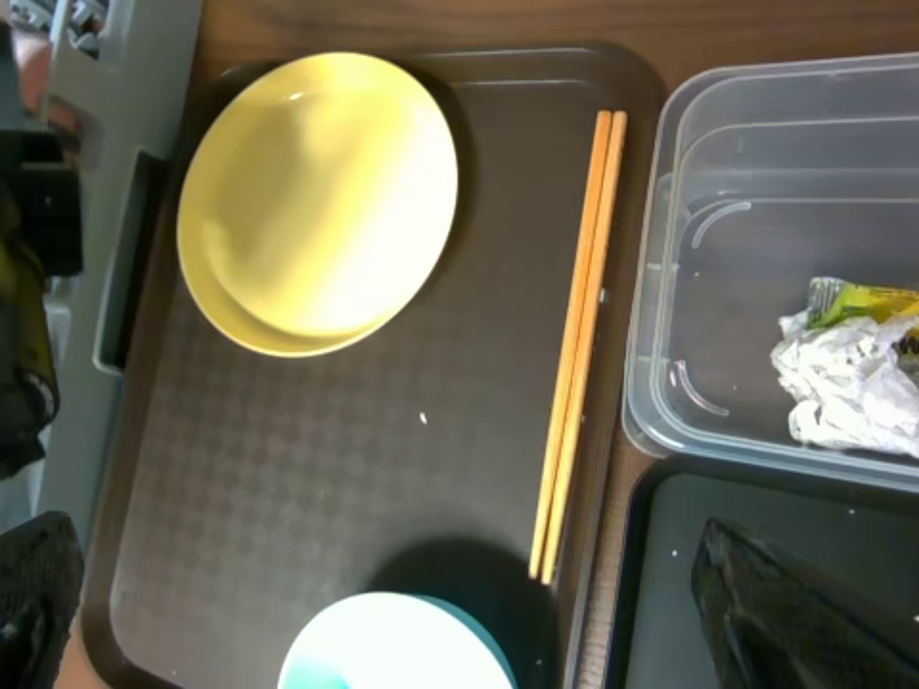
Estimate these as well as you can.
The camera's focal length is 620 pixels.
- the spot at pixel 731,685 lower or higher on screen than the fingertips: lower
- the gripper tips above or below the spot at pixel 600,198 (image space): below
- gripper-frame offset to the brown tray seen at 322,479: left by 3.4 cm, down by 14.9 cm, forward by 22.0 cm
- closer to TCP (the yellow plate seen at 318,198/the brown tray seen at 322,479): the brown tray
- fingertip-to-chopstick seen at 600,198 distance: 27.2 cm
